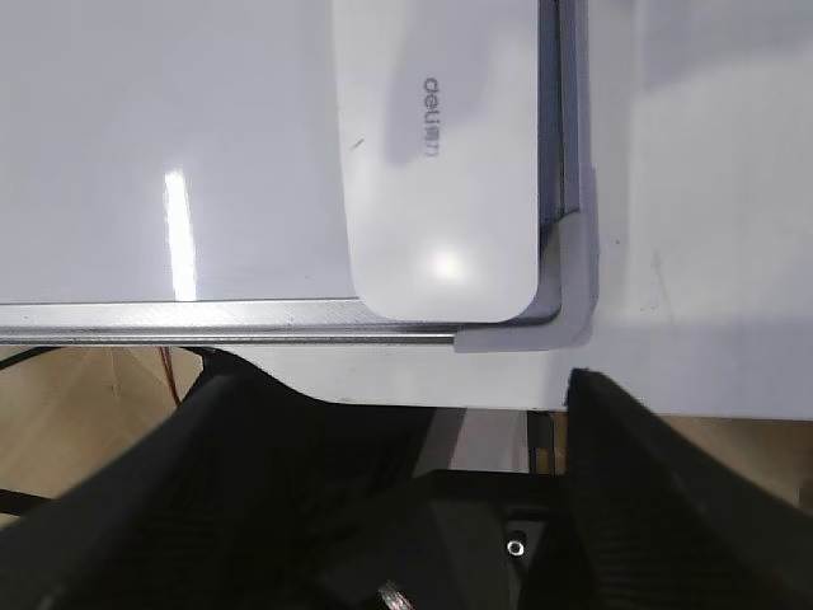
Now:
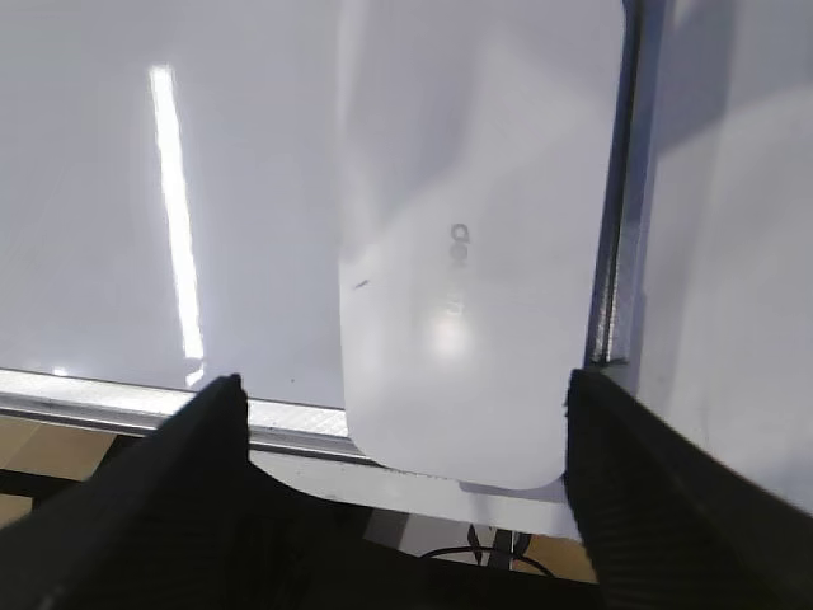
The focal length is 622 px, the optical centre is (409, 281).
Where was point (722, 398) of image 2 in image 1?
[670, 253]
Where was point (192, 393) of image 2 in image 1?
[220, 302]
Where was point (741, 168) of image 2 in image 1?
[656, 48]
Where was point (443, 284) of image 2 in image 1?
[421, 132]
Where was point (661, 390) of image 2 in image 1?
[618, 253]
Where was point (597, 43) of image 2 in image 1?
out of view
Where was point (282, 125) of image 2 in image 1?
[290, 56]
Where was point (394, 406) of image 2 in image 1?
[389, 252]
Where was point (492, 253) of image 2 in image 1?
[457, 99]
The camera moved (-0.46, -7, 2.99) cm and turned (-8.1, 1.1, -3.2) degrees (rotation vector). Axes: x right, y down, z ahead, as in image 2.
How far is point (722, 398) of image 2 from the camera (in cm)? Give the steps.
Match in image 1: (670, 253)
Lens distortion: small
Corrected for the turn = (670, 253) rotated by (8.1, -1.1, 3.2) degrees = (663, 179)
Parallax in y = 179 - 398 = -219 px
Pixels from centre = 179 - 281 = -102 px
Depth = (focal length * move down - pixels from centre * move ahead) / parallax = (622 * (-7) - (-102) * 2.99) / (-219) = (-4354 - (-304.98)) / (-219) = -4049.02 / (-219) = 18.5 cm
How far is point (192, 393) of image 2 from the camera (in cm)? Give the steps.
Match in image 1: (220, 302)
Lens distortion: small
Corrected for the turn = (220, 302) rotated by (8.1, -1.1, 3.2) degrees = (207, 203)
Parallax in y = 203 - 393 = -190 px
Pixels from centre = 203 - 281 = -78 px
Depth = (focal length * move down - pixels from centre * move ahead) / parallax = (622 * (-7) - (-78) * 2.99) / (-190) = (-4354 - (-233.22)) / (-190) = -4120.78 / (-190) = 21.7 cm
